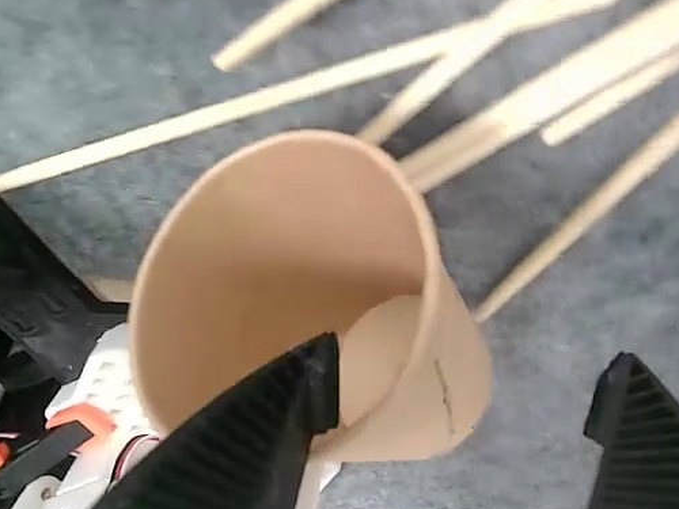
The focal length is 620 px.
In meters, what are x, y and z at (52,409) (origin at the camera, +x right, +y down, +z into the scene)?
(-0.104, 0.056, 0.228)

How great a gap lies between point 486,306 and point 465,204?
39 millimetres

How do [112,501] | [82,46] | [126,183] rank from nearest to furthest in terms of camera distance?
[112,501]
[82,46]
[126,183]

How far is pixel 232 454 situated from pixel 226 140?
112mm

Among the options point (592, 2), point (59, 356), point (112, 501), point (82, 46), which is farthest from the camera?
point (59, 356)

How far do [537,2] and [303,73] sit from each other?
0.207 feet

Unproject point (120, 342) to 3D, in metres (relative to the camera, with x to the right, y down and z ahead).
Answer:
(-0.076, 0.030, 0.217)

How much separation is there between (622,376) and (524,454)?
0.473 feet

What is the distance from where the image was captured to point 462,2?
0.156 metres

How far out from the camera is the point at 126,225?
20.8cm

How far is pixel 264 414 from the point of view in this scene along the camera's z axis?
0.106 m

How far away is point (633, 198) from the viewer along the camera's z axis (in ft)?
0.602

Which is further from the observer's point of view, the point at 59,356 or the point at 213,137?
the point at 59,356

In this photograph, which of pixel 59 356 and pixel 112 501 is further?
pixel 59 356

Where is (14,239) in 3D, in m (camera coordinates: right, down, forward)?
(-0.110, -0.005, 0.213)

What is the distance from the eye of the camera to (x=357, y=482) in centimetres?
26.1

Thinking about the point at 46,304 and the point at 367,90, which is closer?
the point at 367,90

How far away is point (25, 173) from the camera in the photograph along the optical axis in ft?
0.652

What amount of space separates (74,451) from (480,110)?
0.605 ft

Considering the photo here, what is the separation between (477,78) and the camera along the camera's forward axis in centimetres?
16.5

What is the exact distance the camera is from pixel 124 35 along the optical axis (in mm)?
172

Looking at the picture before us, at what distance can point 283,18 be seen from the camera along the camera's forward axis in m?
0.160
